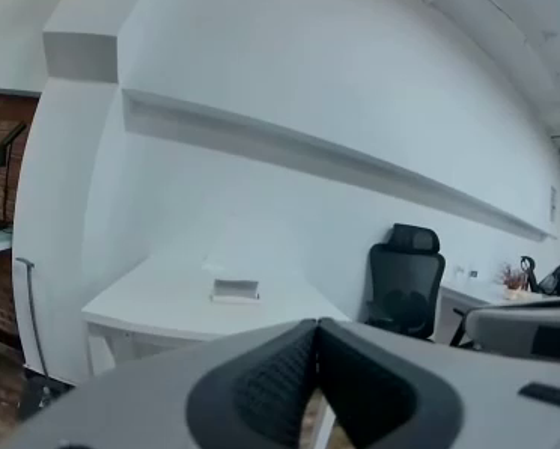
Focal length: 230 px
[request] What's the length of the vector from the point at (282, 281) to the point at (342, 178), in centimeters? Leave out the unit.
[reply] 64.3
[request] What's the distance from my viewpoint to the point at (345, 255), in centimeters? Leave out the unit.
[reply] 126.0
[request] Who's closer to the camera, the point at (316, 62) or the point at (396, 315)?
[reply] point at (316, 62)
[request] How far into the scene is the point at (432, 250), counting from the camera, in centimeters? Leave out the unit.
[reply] 119.7
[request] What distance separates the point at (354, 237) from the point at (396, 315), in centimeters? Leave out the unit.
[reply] 53.8
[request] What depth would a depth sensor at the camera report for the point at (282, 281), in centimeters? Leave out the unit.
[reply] 110.4
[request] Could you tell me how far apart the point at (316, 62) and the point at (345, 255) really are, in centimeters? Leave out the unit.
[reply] 105.7
